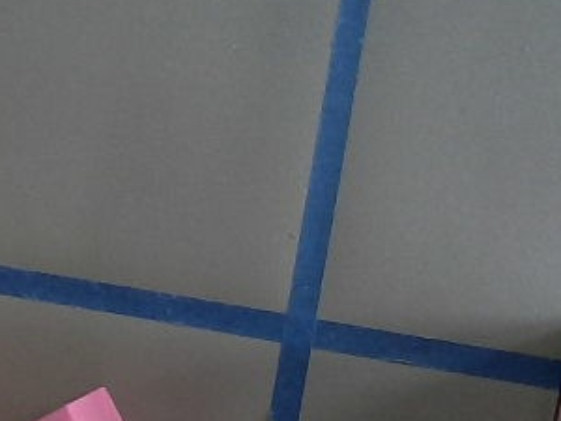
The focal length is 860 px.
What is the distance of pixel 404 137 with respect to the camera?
0.978 ft

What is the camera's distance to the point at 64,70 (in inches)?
11.73

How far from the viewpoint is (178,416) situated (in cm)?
28.7

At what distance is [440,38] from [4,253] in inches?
6.50

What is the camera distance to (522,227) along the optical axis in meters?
0.296

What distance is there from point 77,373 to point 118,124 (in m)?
0.087

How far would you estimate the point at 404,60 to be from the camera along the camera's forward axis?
0.301 m

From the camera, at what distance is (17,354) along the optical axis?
288mm

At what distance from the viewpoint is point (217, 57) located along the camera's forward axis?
11.79 inches

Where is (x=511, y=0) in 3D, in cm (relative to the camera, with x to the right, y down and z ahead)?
(7.6, -6.9, 30.3)

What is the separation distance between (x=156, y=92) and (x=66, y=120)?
3.3cm

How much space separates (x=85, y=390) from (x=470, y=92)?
16.4 centimetres

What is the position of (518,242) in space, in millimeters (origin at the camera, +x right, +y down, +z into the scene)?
(78, 11, 295)

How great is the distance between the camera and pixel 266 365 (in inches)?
11.39

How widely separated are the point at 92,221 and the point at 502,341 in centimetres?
14.3

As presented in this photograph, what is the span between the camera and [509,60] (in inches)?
11.86

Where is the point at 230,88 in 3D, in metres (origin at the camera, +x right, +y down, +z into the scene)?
(-0.017, -0.041, 0.298)

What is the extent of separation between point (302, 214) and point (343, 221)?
0.046 ft
